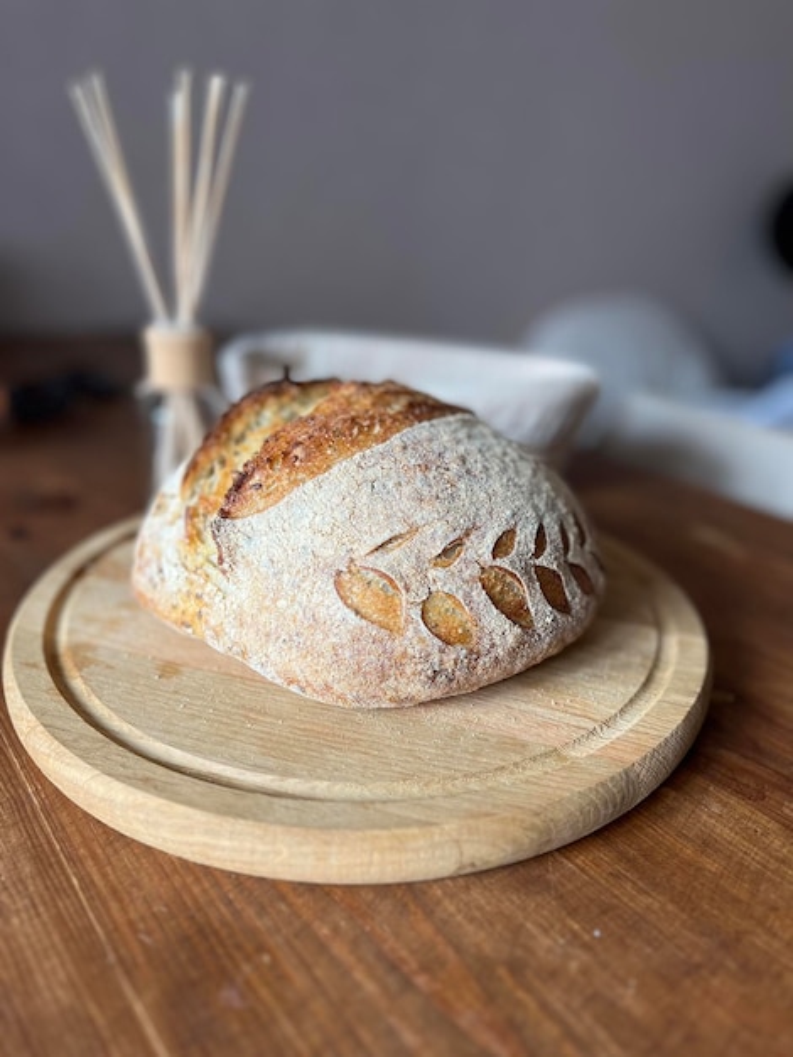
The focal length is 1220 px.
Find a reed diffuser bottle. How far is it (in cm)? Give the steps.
Pixel: (193, 247)
Opposite edges: (159, 487), (176, 78)
Apparent size = √((176 − 159)² + (487 − 78)²) = 409 px
True size ≈ 22.9 cm
Depth = focal length × true size / apparent size = 1220 × 22.9 / 409 = 68.3 cm
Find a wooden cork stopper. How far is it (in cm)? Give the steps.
Pixel: (178, 358)
Opposite edges: (144, 346), (213, 368)
Apparent size = √((213 − 144)² + (368 − 346)²) = 72 px
True size ≈ 4.1 cm
Depth = focal length × true size / apparent size = 1220 × 4.1 / 72 = 69.5 cm
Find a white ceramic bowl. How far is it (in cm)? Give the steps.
Pixel: (431, 370)
Opposite edges: (225, 346), (593, 401)
Apparent size = √((593 − 225)² + (401 − 346)²) = 372 px
True size ≈ 23.9 cm
Depth = focal length × true size / apparent size = 1220 × 23.9 / 372 = 78.4 cm
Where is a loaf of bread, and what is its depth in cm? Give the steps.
Pixel: (370, 546)
Opposite edges: (147, 519), (603, 576)
Apparent size = √((603 − 147)² + (576 − 519)²) = 460 px
True size ≈ 20.2 cm
Depth = focal length × true size / apparent size = 1220 × 20.2 / 460 = 53.6 cm
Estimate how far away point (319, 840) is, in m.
0.469
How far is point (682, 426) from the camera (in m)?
0.919
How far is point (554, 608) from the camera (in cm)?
54.4
